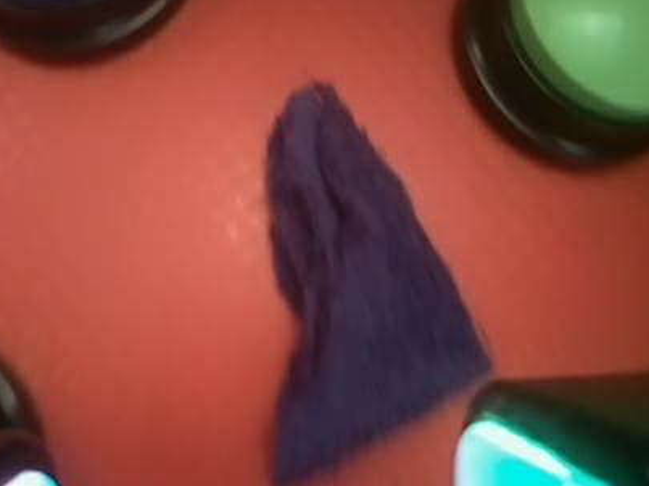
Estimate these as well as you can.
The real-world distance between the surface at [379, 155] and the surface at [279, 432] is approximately ten centimetres.
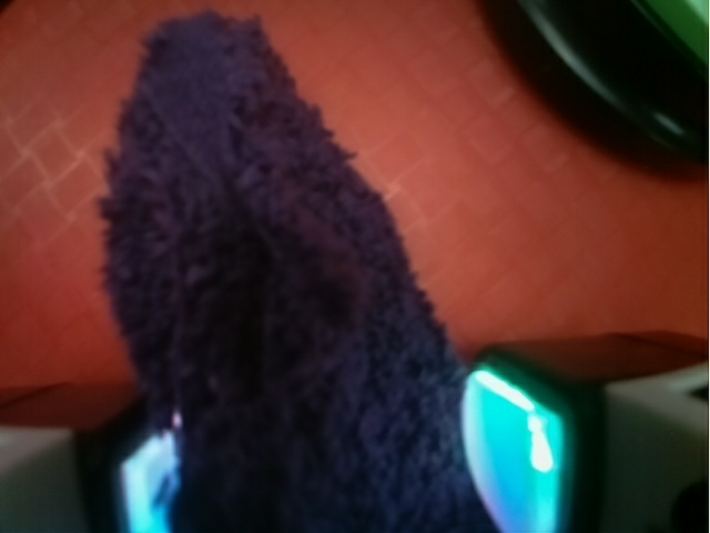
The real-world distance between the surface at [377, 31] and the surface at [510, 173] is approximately four centimetres.
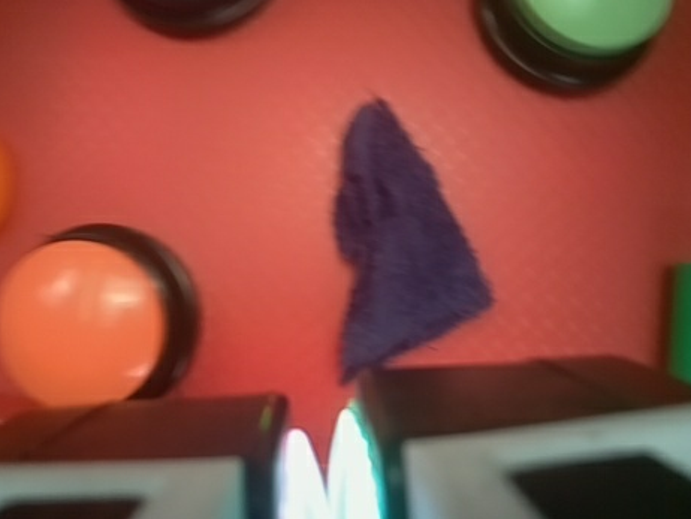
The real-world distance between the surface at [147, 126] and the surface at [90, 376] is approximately twelve centimetres.
